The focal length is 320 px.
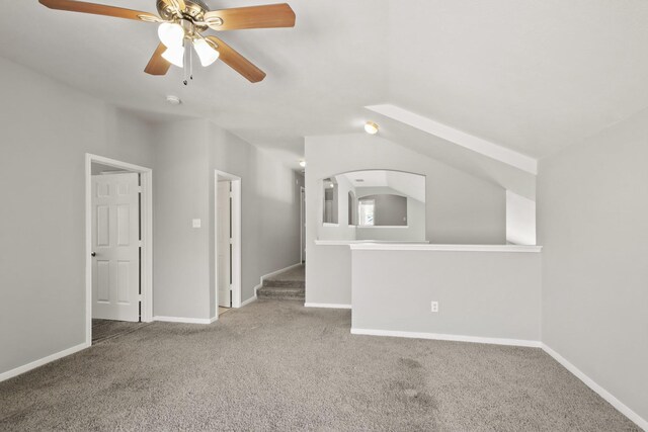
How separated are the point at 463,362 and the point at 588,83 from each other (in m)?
2.32

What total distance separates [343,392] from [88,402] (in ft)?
5.88

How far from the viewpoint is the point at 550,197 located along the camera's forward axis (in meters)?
3.00

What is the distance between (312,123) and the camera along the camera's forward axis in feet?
13.8

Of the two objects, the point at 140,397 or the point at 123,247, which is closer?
the point at 140,397

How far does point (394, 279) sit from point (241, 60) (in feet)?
8.75

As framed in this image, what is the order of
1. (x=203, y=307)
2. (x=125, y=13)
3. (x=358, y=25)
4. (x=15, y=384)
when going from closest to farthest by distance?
(x=125, y=13)
(x=358, y=25)
(x=15, y=384)
(x=203, y=307)

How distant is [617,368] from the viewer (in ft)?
7.00

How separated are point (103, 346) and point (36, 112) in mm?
2288

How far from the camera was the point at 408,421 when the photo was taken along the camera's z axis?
1996 mm

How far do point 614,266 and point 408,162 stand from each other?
2770mm

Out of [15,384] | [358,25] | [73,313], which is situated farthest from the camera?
[73,313]

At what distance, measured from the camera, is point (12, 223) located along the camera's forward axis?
258 centimetres

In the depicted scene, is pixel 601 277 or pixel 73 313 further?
pixel 73 313

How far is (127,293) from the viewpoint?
410cm

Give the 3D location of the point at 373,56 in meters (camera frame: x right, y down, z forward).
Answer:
(0.37, -1.20, 2.41)

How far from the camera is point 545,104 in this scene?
2.21 metres

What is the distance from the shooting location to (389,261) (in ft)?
11.8

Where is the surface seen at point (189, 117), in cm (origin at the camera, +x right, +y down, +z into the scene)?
(-167, -123, 399)

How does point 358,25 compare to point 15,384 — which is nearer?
point 358,25

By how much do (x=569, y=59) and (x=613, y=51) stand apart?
20 cm

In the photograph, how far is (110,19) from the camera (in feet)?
6.64

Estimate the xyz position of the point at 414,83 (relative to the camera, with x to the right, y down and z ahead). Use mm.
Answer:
(768, -1124, 2709)
